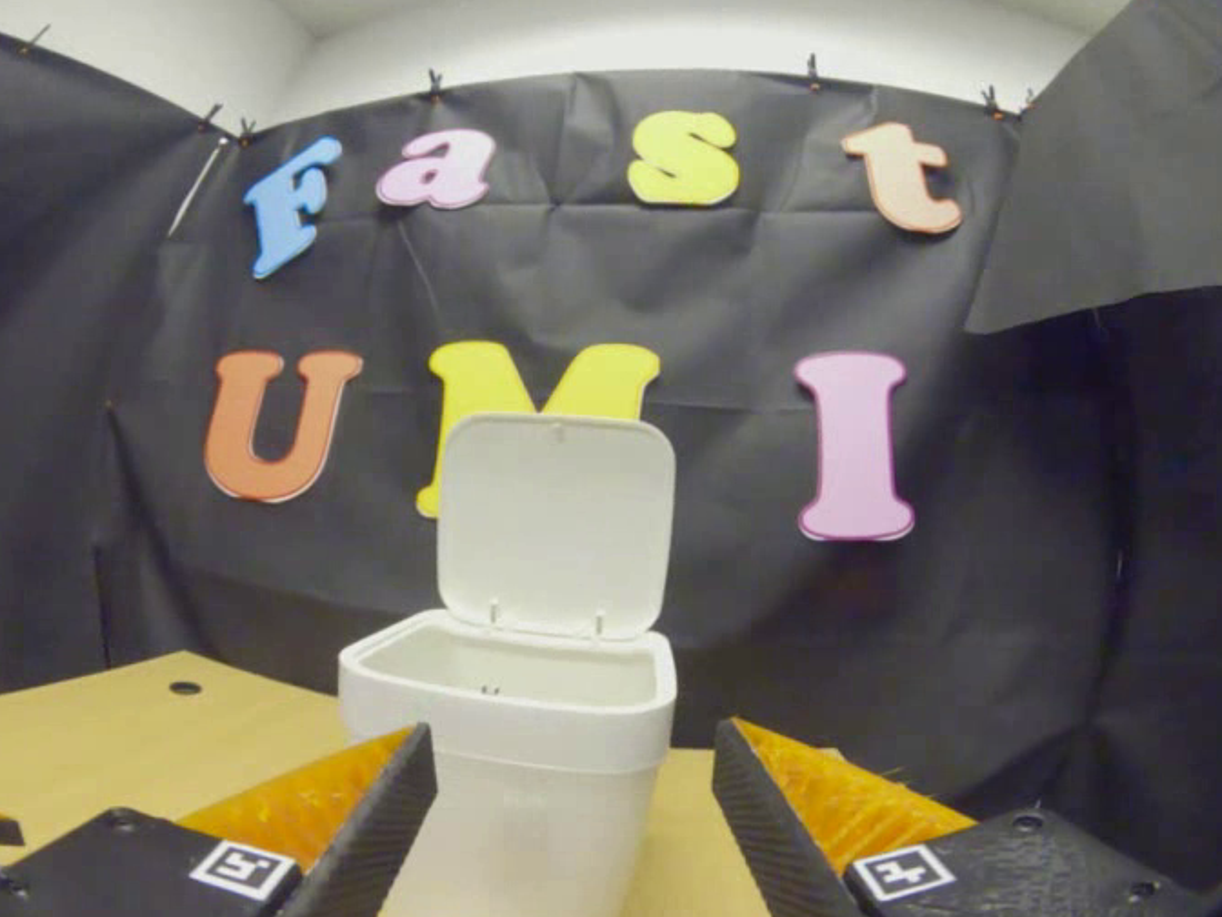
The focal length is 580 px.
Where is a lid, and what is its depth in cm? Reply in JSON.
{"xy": [555, 483], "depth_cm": 46.8}
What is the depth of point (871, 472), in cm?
73.1
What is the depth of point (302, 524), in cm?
87.8
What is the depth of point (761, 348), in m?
0.81
